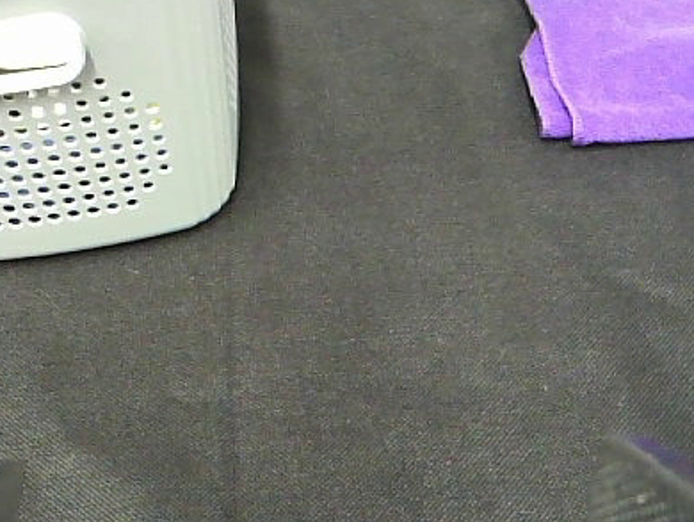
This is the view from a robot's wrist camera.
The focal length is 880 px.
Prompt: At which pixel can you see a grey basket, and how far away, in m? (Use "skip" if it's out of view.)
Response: (34, 143), 0.415 m

